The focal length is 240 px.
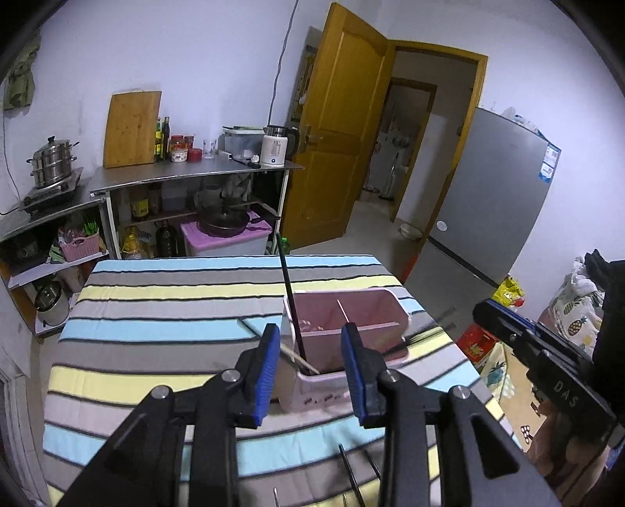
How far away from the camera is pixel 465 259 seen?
1034 mm

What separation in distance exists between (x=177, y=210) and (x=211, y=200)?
234 mm

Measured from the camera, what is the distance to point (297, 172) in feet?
4.970

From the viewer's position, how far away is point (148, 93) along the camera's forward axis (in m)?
0.819

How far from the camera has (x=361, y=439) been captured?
25.5cm

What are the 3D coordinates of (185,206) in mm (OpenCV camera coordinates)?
(-770, -381, 1321)

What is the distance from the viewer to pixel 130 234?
116.1 centimetres

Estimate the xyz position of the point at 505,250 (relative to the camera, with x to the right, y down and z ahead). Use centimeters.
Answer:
(93.4, -8.3, 86.2)

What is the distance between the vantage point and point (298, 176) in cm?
154.5

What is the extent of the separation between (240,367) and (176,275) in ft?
1.441

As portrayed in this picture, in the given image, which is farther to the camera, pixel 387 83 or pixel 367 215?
pixel 367 215

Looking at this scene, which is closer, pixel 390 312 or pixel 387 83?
pixel 390 312

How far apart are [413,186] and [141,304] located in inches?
123.21

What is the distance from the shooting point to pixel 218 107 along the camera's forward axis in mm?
1193

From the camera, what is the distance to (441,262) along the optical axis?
1.137m

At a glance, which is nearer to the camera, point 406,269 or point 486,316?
point 486,316

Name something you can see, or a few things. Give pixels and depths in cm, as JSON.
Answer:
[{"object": "bin", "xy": [385, 308], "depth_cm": 30.7}]

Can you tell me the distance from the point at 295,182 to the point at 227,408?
161.7cm
